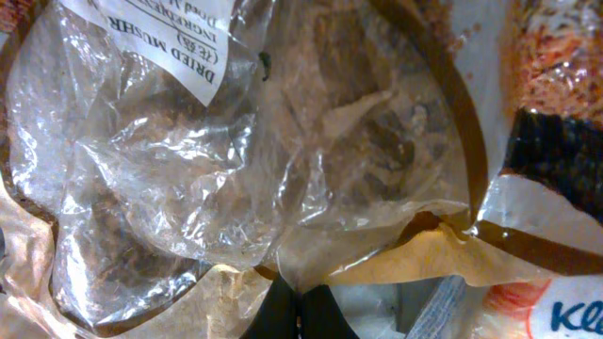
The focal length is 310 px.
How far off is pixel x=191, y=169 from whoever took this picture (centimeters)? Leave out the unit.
11.0

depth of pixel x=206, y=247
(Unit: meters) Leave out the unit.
0.112

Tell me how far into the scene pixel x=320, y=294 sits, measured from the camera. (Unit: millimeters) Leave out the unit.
73

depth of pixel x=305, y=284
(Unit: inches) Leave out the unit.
3.1

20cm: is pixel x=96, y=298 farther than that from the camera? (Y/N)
N

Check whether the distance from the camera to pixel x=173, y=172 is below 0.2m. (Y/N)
Y

